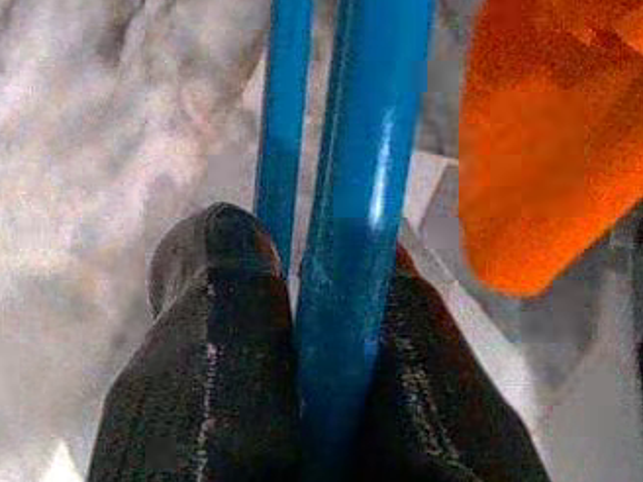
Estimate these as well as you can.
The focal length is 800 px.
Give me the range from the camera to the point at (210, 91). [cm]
Approximately 87.0 centimeters
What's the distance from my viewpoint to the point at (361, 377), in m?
Approximately 0.066 meters
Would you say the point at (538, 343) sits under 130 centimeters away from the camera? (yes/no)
Yes
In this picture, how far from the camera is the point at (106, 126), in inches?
Approximately 32.2 inches
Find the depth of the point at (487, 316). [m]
Approximately 0.888 meters
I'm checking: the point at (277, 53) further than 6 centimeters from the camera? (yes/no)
Yes
